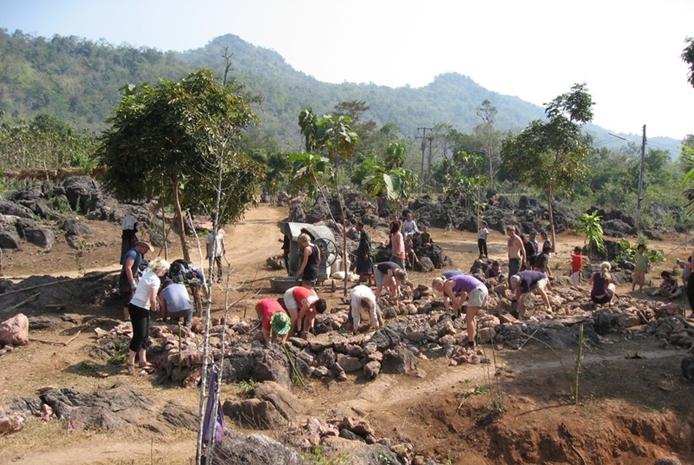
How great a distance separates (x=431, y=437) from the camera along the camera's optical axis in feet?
21.1

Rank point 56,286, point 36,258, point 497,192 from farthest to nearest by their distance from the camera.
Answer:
1. point 497,192
2. point 36,258
3. point 56,286

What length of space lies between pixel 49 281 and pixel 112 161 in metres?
2.52

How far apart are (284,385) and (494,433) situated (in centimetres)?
259

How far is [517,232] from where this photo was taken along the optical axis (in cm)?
2612

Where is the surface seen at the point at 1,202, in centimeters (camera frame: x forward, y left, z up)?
(1759, 1059, 93)

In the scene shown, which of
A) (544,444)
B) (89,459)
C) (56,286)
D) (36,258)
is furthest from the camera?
(36,258)

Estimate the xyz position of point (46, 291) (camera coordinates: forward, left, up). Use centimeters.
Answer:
(982, 515, -100)

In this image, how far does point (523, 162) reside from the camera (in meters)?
20.9

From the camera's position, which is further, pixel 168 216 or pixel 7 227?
pixel 168 216

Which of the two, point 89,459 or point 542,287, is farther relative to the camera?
point 542,287

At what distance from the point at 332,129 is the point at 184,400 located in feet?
22.5

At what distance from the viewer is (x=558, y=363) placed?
8.26m

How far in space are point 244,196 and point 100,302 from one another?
10.5ft

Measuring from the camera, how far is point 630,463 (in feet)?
20.8

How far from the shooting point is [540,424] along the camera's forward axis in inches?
256

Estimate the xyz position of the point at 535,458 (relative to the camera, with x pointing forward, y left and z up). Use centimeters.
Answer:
(623, -205, -246)

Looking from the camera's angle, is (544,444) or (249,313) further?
(249,313)

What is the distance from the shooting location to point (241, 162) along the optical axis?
34.8ft

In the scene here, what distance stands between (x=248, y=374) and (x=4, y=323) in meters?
3.60

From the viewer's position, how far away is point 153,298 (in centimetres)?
726

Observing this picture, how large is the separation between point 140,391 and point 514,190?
5218cm

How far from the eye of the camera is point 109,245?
17.6 m
